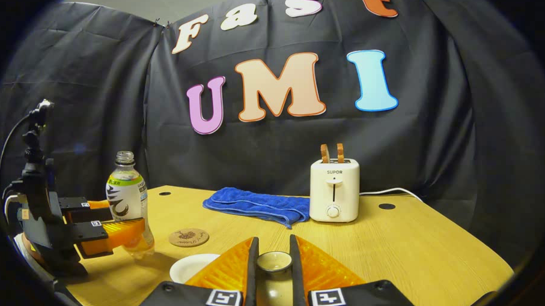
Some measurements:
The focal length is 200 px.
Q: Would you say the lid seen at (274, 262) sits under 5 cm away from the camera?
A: No.
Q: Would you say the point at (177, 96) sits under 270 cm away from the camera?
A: Yes.
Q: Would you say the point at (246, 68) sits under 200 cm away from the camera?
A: Yes.
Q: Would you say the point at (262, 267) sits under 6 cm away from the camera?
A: No.
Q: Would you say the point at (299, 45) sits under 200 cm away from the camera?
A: Yes.
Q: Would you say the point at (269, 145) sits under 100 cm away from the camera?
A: Yes.
